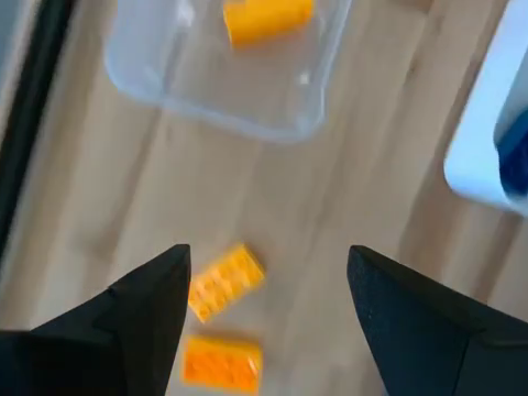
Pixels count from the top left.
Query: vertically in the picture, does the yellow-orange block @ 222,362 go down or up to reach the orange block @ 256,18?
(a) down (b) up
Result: (b) up
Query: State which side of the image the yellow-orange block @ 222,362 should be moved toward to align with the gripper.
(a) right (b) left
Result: (a) right
